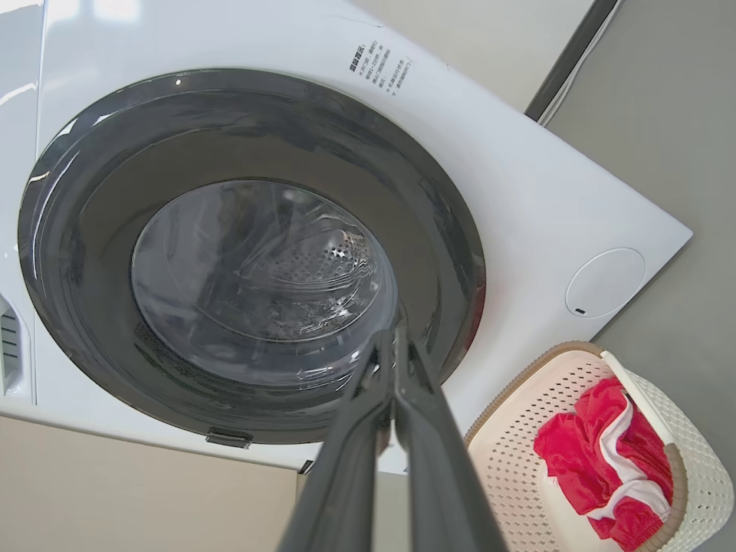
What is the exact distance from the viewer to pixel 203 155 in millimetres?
333

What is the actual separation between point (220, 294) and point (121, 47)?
0.924 feet

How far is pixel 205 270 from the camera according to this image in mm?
466

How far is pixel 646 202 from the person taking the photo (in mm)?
412

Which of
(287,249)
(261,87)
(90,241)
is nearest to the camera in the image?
(261,87)

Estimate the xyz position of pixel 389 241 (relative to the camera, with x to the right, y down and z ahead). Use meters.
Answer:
(0.023, -0.036, 0.399)

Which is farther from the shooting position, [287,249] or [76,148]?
[287,249]

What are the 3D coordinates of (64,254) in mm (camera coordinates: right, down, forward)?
(-294, -21, 373)

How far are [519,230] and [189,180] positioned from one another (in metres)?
0.344

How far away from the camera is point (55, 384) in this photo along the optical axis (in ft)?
1.676

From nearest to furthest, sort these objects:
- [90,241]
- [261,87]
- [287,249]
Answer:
[261,87] → [90,241] → [287,249]

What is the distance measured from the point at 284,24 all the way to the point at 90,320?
1.193ft

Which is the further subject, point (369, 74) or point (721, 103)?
point (721, 103)

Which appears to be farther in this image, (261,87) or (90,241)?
(90,241)

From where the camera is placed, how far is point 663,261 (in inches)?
18.14

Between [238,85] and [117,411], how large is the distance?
49.5 cm

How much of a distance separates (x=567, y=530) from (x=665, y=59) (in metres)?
0.751

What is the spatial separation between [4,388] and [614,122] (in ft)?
3.339

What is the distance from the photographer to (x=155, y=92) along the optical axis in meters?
0.297

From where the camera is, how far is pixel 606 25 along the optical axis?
71.1 centimetres

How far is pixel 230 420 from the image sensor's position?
20.73 inches

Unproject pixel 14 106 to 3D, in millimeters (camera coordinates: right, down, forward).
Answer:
(-307, -148, 327)

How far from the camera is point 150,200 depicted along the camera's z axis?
36.2 centimetres
